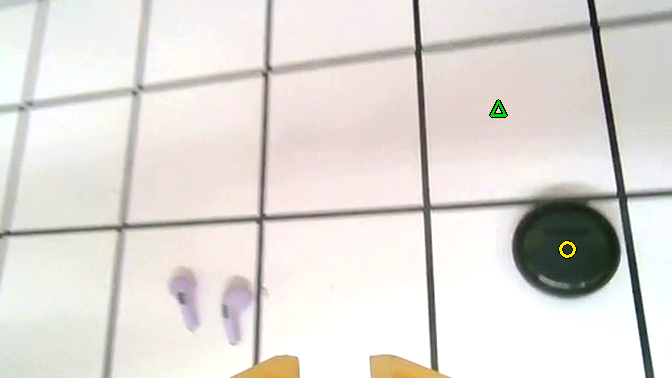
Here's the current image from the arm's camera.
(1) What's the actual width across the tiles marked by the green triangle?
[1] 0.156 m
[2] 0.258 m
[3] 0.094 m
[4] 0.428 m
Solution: 3
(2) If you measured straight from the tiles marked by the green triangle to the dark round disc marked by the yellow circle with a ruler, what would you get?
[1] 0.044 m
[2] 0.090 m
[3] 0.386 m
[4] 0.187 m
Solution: 2
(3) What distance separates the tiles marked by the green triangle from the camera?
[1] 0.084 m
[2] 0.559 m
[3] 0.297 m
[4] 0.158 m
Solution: 3
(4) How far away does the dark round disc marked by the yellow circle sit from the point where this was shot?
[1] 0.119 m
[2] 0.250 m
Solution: 2
